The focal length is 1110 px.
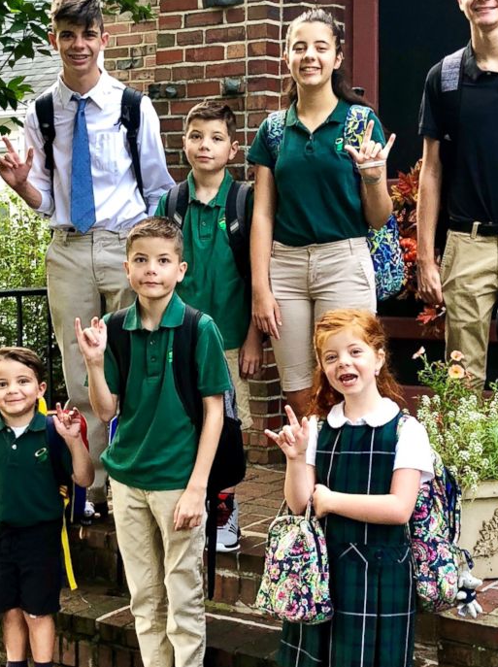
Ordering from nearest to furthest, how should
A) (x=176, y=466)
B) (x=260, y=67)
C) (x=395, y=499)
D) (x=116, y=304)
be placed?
(x=395, y=499), (x=176, y=466), (x=116, y=304), (x=260, y=67)

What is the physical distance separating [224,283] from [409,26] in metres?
2.11

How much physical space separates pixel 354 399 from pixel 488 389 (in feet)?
7.13

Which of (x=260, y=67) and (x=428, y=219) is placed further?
(x=260, y=67)

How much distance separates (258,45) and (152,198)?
4.74 feet

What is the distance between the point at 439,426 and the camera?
3.68 m

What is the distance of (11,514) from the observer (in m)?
3.83

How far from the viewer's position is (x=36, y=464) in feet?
12.6

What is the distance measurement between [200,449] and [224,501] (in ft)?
1.89

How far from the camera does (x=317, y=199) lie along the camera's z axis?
12.5 feet

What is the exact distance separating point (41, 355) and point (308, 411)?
18.5ft

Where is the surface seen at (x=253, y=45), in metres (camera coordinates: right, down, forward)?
(0.02, -1.39, 5.41)

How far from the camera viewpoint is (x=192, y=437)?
3.47m

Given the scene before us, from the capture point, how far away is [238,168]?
553 cm

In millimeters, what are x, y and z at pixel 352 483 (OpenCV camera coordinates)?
(279, 404, 2957)

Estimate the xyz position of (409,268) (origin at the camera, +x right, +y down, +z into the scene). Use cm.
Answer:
(72, -29, 500)

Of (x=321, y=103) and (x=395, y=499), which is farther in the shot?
(x=321, y=103)

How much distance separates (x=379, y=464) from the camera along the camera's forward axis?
2945mm

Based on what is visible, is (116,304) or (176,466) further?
(116,304)

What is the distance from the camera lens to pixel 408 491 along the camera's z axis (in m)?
2.87

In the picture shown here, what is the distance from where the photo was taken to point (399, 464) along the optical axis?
9.52 ft

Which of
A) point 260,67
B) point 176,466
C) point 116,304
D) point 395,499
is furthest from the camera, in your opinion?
point 260,67

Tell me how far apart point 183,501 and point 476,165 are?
1.54m
